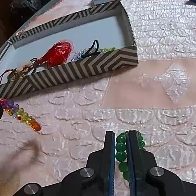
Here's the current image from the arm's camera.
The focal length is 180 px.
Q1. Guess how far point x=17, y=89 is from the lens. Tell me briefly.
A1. The z-distance from the camera to point x=17, y=89 is 11.8 inches.

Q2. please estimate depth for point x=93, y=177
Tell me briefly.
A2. Point x=93, y=177 appears at a camera distance of 3.0 inches.

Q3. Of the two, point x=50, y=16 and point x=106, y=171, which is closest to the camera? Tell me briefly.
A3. Between point x=50, y=16 and point x=106, y=171, the one closer to the camera is point x=106, y=171.

